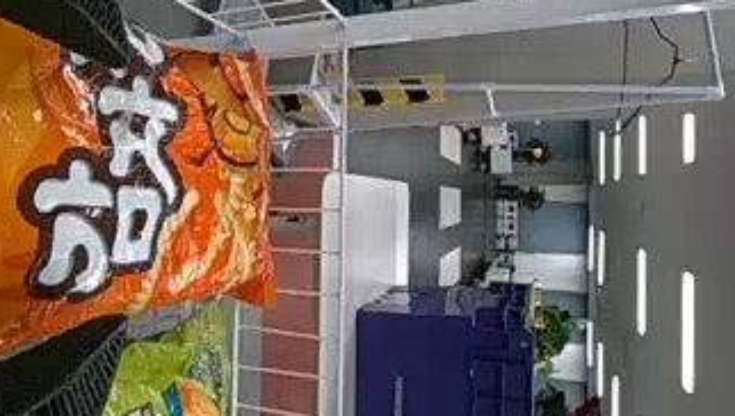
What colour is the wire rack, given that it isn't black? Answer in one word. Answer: White
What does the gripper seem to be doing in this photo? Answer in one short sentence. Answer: It seems to be gripping a snack bag at a wire rack, to pick it up or put it down.
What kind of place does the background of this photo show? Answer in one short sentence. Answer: It shows a large indoor room, like an office or lab, with long ceiling lights.
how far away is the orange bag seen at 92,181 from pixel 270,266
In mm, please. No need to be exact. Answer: About 164mm
